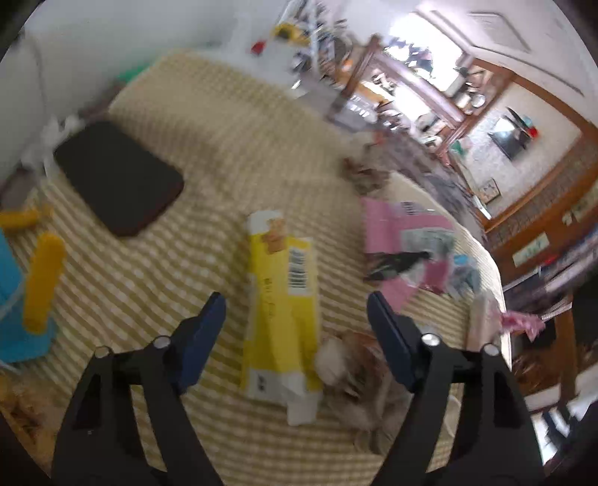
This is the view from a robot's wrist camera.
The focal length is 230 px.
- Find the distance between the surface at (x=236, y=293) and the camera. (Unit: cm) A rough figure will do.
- around 16cm
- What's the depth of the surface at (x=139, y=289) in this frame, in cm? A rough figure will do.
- around 13cm
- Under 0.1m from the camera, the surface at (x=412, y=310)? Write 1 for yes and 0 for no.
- 0
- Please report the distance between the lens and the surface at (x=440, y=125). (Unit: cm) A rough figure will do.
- around 59cm
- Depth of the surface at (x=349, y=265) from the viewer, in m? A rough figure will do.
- around 0.22m
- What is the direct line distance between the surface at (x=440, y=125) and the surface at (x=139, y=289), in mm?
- around 837mm
